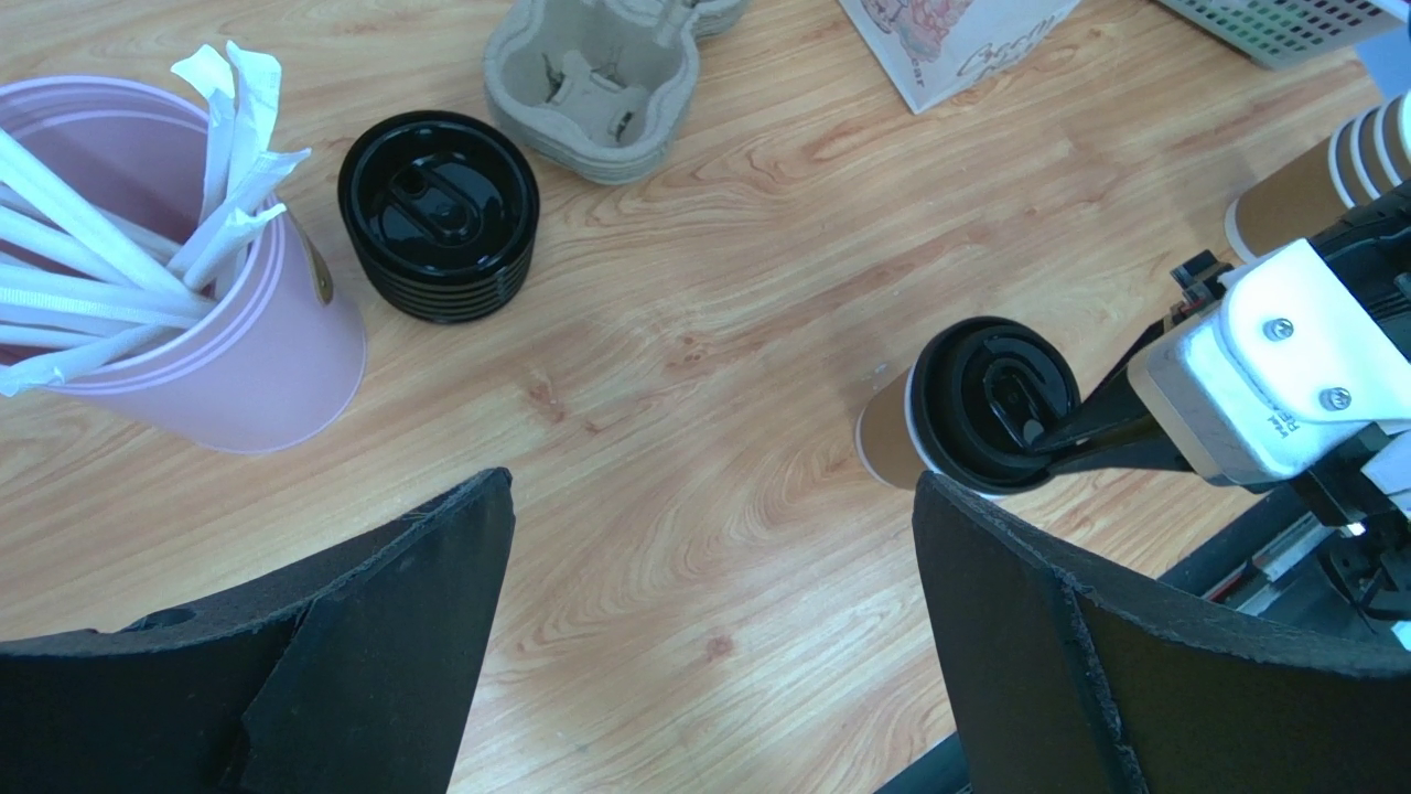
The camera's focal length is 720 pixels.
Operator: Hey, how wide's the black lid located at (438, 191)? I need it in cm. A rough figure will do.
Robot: 9
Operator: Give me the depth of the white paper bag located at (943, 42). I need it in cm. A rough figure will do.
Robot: 46
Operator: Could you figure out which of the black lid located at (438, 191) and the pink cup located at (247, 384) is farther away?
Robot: black lid
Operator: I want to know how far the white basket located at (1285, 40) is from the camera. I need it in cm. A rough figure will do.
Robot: 57
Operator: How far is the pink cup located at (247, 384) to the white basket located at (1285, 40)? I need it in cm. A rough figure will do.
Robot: 76
